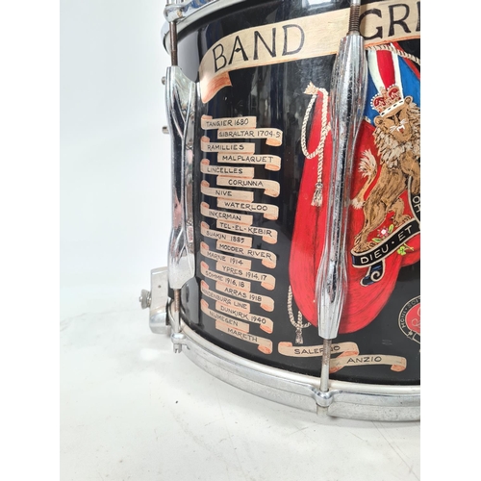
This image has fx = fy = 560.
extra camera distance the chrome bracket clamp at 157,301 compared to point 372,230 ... 16.2 cm
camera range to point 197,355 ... 47.9 cm
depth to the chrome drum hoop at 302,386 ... 41.7 cm
